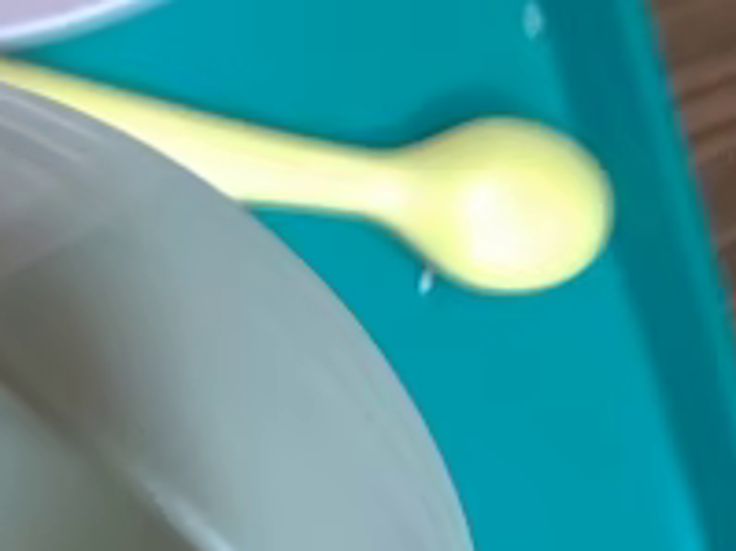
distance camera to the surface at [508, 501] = 262 millimetres
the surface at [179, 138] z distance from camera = 214 millimetres
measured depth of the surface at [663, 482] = 282 millimetres
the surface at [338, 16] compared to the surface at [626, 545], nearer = the surface at [338, 16]
